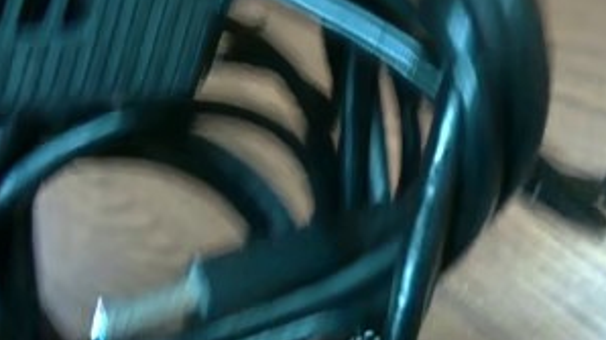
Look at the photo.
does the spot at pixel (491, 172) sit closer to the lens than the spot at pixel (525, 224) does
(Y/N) Y
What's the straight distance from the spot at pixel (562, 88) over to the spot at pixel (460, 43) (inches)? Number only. 14.8
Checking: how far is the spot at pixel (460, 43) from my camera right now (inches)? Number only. 3.4
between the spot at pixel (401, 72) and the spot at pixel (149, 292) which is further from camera spot at pixel (149, 292)
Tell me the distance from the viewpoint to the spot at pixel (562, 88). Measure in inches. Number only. 16.8
